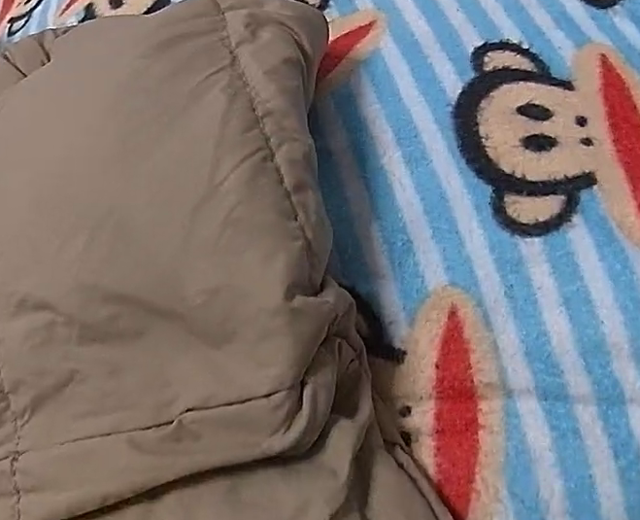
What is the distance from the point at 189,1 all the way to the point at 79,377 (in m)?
0.140

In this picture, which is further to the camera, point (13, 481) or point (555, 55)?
point (555, 55)

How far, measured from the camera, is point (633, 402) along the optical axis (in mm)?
141

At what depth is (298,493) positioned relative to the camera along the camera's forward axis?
12.8 cm

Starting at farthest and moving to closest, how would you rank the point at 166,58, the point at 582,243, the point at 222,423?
the point at 166,58 → the point at 582,243 → the point at 222,423

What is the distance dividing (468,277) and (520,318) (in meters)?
0.019

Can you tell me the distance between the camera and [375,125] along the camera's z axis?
0.672ft

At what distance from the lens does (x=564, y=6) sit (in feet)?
0.672

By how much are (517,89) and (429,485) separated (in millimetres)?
134

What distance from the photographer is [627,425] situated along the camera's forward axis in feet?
0.458

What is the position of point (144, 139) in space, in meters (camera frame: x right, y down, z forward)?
(-0.052, -0.039, 0.177)

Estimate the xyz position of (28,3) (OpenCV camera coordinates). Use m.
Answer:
(-0.183, -0.182, 0.338)

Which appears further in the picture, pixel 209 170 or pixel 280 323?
pixel 209 170

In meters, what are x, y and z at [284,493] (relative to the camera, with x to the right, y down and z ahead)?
(-0.008, 0.052, 0.128)

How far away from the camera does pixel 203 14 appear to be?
0.650 feet

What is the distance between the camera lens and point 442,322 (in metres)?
0.167

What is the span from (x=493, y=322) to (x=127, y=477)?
10.7 centimetres

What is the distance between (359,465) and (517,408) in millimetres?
47

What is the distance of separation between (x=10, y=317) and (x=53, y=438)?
0.040m

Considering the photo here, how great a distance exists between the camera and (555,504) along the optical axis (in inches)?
5.41

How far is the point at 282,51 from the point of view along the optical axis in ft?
0.607

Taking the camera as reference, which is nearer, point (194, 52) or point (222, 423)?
point (222, 423)

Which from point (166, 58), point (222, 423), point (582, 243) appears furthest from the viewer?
point (166, 58)
